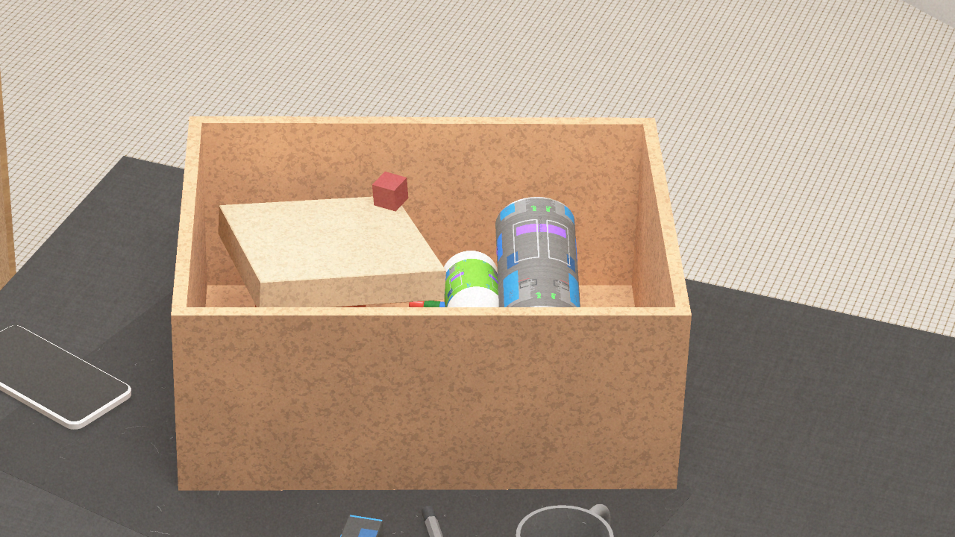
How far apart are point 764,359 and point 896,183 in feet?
6.80

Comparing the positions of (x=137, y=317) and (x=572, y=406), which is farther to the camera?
(x=137, y=317)

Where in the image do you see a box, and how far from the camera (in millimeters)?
(330, 253), 2241 millimeters

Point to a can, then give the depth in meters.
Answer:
[536,254], 2.215 meters

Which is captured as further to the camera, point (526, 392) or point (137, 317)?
point (137, 317)

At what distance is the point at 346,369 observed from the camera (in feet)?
6.99

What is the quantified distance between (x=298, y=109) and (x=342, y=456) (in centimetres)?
239.2

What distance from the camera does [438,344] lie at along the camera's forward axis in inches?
83.45

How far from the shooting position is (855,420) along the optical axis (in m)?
2.29

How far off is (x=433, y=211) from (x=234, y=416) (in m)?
0.33

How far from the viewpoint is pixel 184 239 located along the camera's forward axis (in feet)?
7.16

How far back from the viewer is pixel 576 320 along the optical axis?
6.930 ft

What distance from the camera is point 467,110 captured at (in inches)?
178.67

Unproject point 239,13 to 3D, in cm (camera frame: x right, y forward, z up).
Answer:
(-41.6, 479.3, 44.6)

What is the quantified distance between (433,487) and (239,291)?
1.063ft

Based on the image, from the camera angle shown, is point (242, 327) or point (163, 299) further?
point (163, 299)

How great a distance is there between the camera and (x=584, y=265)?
2432 millimetres

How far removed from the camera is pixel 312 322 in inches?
82.81

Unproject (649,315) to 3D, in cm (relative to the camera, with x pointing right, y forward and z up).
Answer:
(13.3, 211.3, -3.6)
